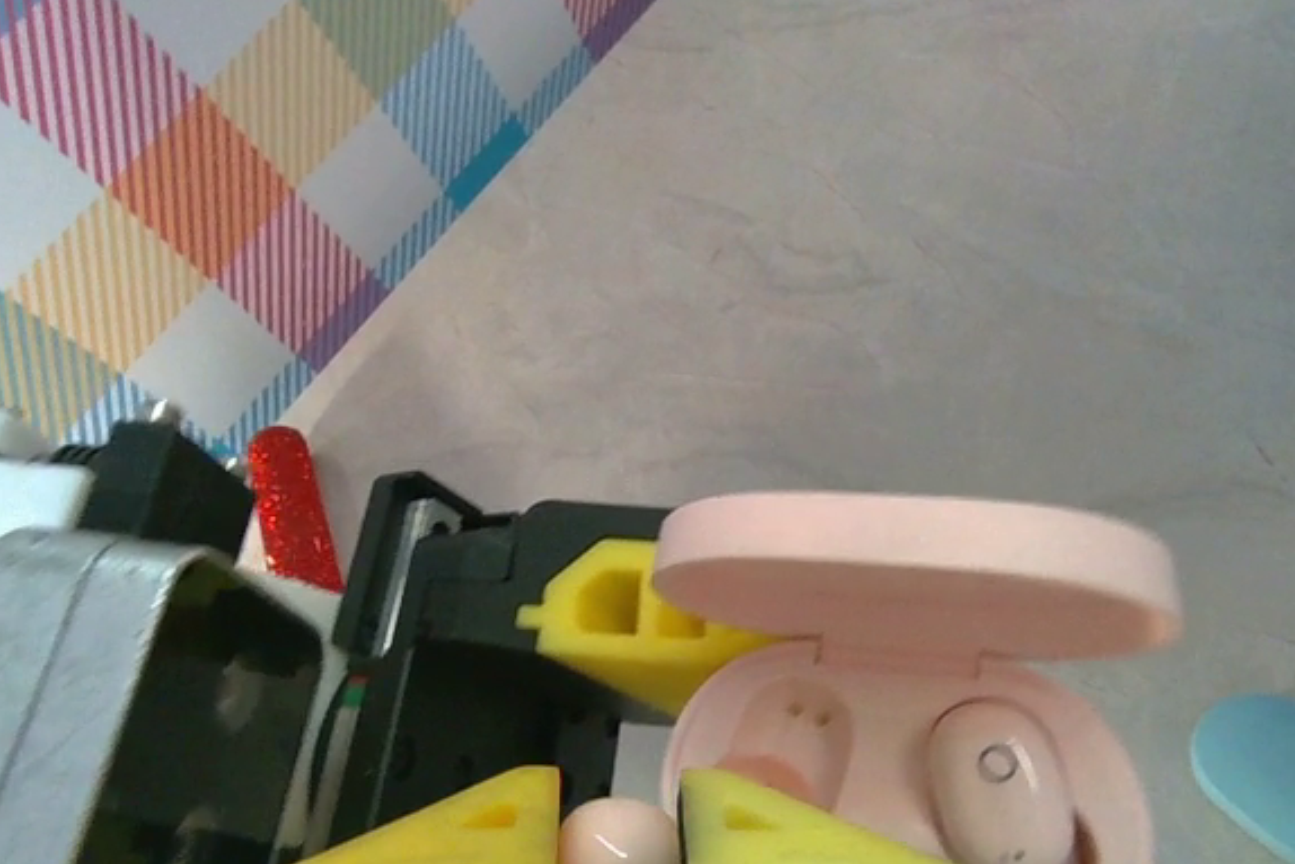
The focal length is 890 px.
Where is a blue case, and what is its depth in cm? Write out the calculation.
Pixel: (1275, 777)
Opposite edges: (1264, 695), (1264, 847)
Apparent size = 847 - 695 = 152 px
True size: about 4.7 cm
Depth = focal length * true size / apparent size = 890 * 4.7 / 152 = 27.5 cm
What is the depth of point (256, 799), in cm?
10.6
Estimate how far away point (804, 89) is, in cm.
56.5
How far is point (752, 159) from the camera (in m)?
0.552
